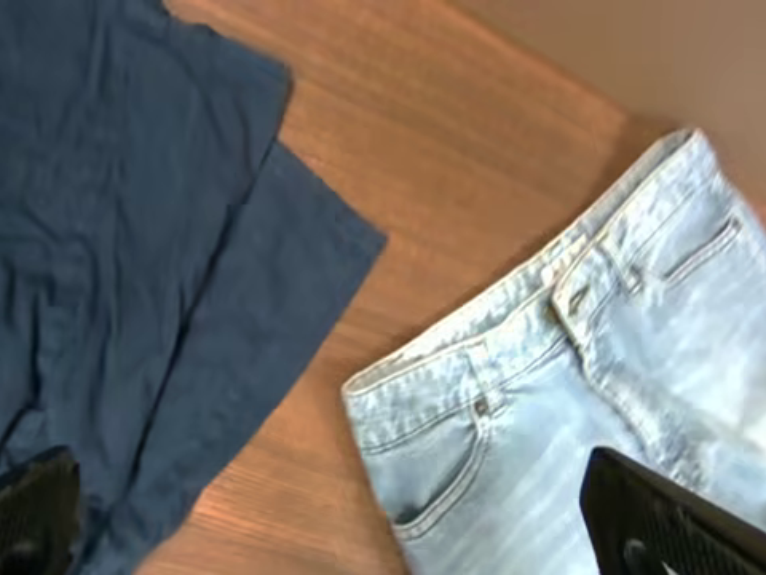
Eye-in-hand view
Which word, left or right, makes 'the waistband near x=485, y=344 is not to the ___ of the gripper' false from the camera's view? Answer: right
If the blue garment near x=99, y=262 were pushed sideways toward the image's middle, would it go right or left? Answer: right
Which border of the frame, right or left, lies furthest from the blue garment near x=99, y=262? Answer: right
